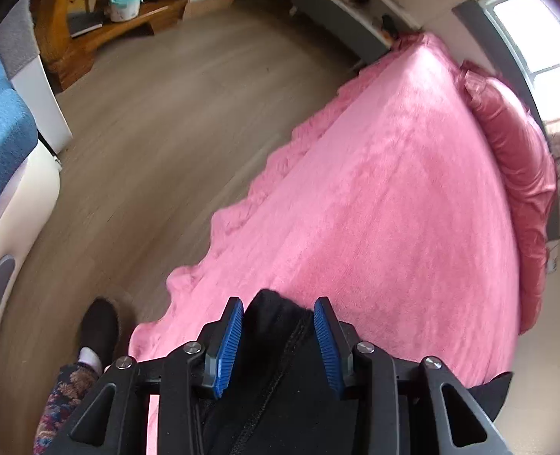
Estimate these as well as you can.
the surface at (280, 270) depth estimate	15.5cm.
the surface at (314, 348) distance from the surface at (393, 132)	21.4cm.
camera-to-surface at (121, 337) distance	40.0cm.
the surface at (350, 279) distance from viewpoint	14.4cm.
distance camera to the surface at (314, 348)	11.7cm.
